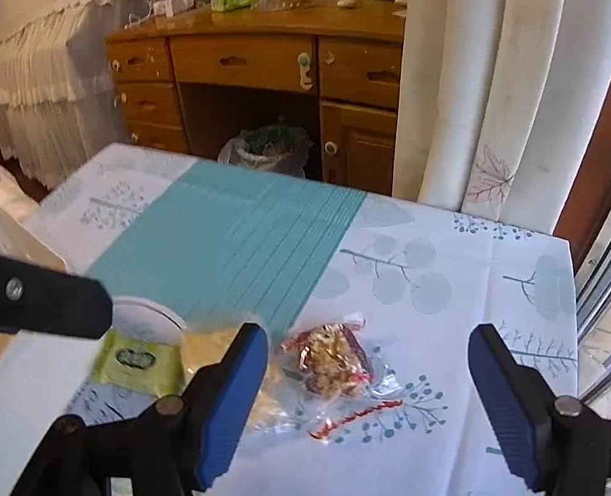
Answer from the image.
Operator: closer one? the spot at (273,341) / the spot at (219,42)
Robot: the spot at (273,341)
Operator: The spot at (318,242) or the spot at (200,49), which one's closer?
Robot: the spot at (318,242)
Operator: Give me the direct distance from the spot at (219,42) to the spot at (242,188). (Unit: cm)
Robot: 65.9 cm
